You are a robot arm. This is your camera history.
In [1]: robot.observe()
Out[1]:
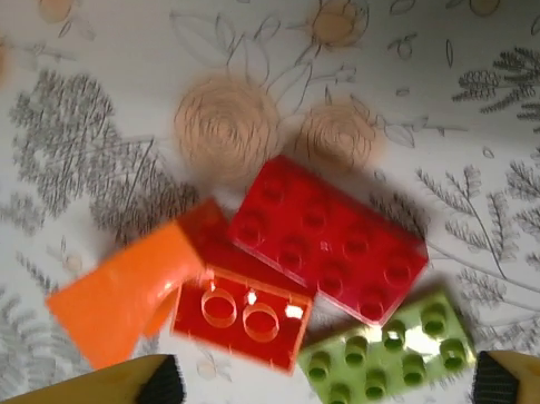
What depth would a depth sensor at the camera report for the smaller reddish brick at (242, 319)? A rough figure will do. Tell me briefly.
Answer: The smaller reddish brick at (242, 319) sits about 6 in away.
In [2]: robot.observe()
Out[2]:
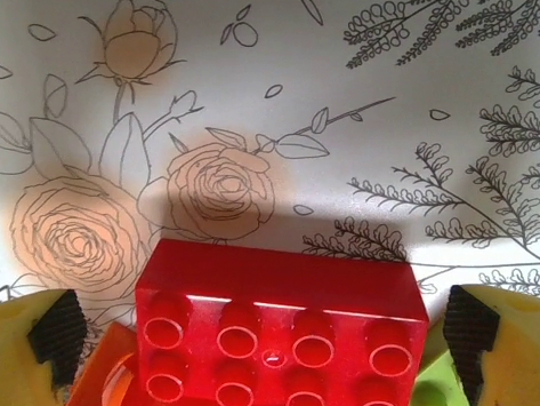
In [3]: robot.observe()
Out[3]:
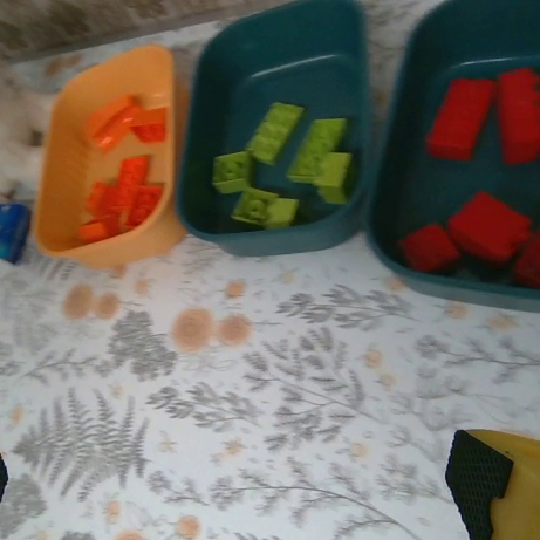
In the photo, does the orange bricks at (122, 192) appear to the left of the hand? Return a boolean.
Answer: True
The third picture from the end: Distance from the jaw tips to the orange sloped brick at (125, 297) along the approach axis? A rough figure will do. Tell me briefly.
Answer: Something like 2 in.
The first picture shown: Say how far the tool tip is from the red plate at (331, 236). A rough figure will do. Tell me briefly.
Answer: About 2 in.
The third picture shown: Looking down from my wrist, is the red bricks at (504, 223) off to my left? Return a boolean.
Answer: False
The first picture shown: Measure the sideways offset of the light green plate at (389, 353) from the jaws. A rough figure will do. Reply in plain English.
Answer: Roughly 1 in to the right for the light green plate at (389, 353).
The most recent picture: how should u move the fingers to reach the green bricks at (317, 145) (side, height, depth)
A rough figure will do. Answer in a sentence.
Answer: Head 4 in to the right, 0 in up and 14 in forward.
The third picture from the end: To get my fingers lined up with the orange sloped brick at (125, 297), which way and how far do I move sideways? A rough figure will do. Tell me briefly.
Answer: It's 3 in to the left.
